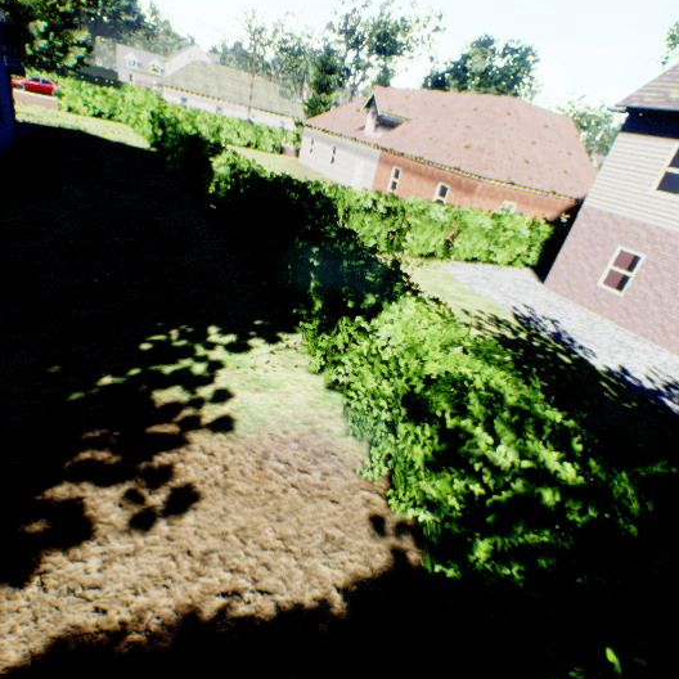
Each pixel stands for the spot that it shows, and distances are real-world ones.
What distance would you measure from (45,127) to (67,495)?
29.9 metres

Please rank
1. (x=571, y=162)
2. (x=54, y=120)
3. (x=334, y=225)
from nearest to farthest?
(x=334, y=225)
(x=571, y=162)
(x=54, y=120)

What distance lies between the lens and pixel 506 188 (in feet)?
72.7

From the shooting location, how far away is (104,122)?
34.3 m

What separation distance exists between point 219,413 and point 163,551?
7.53ft

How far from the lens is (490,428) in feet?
13.1

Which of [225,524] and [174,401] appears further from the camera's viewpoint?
[174,401]

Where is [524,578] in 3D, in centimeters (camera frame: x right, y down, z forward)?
(162, 210, 365)

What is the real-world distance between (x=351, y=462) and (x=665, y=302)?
46.1 feet

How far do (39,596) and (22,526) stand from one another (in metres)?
0.82

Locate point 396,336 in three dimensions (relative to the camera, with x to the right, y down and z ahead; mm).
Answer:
(716, -41, 5256)

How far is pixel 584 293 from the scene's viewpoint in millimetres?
16711

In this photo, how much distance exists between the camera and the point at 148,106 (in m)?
28.7

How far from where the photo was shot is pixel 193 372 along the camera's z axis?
6.98m

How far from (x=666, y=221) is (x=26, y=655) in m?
18.7

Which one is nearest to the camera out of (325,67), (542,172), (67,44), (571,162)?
(542,172)

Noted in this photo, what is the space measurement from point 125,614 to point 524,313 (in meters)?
13.9

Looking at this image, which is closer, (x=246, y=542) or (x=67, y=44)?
(x=246, y=542)

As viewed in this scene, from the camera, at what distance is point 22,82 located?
1606 inches

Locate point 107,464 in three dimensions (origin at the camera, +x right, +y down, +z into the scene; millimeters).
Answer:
(-2848, 1533, 4941)

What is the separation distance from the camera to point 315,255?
7.52m

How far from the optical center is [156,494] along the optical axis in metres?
4.75

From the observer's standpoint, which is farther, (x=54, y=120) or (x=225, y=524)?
(x=54, y=120)
